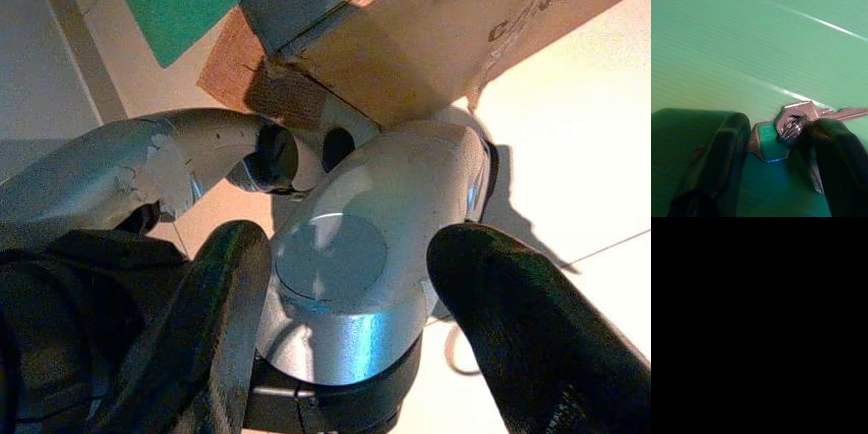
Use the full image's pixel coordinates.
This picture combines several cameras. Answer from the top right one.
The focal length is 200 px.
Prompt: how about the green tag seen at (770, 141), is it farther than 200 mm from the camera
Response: nope

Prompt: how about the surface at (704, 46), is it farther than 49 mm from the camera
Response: yep

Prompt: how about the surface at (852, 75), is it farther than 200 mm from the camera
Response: nope

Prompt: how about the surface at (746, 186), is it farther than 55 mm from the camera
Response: yep

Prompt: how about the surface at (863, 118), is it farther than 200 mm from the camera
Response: nope

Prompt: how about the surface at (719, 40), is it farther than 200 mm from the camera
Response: nope

